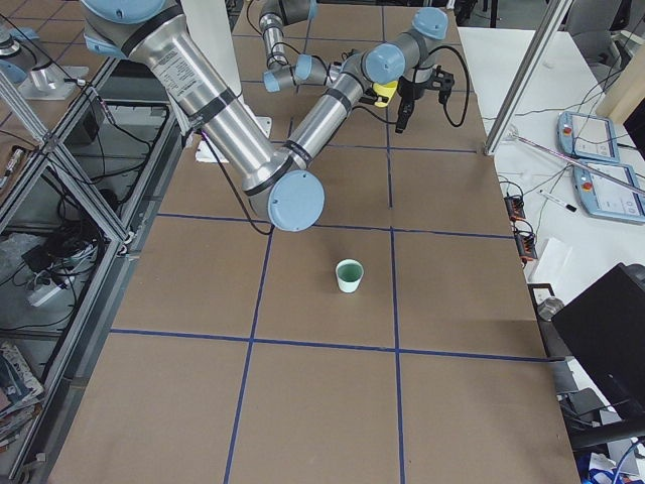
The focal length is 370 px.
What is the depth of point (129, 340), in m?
1.023
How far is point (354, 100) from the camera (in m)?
0.898
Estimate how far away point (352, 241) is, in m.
1.214
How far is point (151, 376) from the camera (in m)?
0.968
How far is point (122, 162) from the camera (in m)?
2.440
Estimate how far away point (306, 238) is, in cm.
121.7
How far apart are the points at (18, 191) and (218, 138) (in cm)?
123.3
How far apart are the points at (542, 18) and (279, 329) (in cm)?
114.4
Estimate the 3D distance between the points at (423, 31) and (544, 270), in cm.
89.4
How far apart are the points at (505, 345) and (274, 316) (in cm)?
64.1
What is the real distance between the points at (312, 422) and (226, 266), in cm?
51.7
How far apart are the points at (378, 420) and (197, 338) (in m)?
0.525
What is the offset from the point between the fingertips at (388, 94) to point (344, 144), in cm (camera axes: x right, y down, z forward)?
-14.3, 13.0, 18.3
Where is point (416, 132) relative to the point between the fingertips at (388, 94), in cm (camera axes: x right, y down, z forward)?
15.6, 6.9, 22.9
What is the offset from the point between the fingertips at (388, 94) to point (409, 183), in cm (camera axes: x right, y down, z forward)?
8.9, 29.9, 6.7
